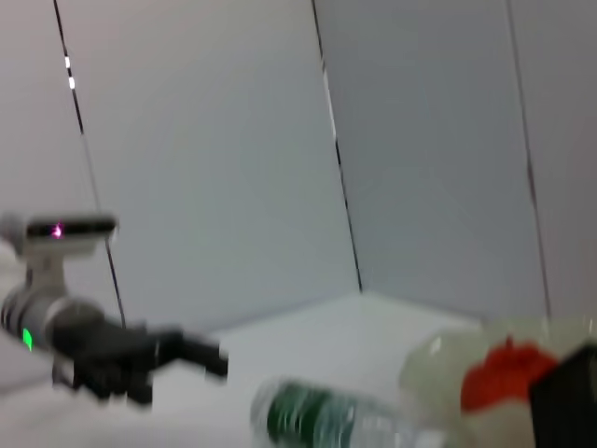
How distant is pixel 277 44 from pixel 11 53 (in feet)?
1.301

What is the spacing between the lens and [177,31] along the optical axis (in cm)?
88.2

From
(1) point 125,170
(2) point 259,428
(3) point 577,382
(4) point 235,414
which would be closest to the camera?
(3) point 577,382

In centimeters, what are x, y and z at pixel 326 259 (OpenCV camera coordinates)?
(3.7, 5.9, 99.7)

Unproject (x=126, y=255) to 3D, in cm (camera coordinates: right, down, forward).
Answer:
(-27.6, 4.6, 87.6)

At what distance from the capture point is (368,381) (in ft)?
2.031

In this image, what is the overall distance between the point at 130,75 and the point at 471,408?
67.9 centimetres

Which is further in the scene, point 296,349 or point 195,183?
point 195,183

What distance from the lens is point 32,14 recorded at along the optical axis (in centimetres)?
80.7

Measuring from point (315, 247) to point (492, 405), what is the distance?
0.577 meters

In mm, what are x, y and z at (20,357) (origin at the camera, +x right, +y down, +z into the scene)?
(-395, 184, 792)

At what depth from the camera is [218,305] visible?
93.5 cm

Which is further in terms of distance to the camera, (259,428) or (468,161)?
(468,161)

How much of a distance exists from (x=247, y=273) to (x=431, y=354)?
462 mm

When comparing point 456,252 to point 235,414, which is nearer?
point 235,414

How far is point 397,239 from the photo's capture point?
890mm

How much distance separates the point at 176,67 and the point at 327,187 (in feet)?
1.039

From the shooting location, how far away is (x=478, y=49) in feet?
2.189

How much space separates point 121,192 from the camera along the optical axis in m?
0.866

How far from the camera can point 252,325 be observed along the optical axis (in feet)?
3.021

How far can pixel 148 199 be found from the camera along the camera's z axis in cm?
88.2

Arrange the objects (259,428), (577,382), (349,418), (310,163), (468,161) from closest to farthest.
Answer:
(577,382) → (349,418) → (259,428) → (468,161) → (310,163)

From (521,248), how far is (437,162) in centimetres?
16.8
